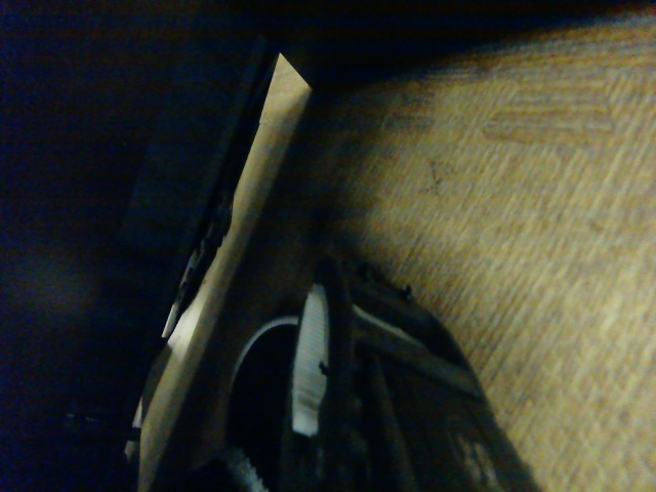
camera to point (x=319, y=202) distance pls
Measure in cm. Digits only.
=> 15.3
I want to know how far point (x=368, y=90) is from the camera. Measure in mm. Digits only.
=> 150
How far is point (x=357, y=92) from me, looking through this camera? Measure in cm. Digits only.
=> 15.9
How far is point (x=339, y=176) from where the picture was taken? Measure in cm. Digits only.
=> 14.4
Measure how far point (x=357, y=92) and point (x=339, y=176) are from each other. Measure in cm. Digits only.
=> 5.0
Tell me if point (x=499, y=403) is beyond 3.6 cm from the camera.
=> yes
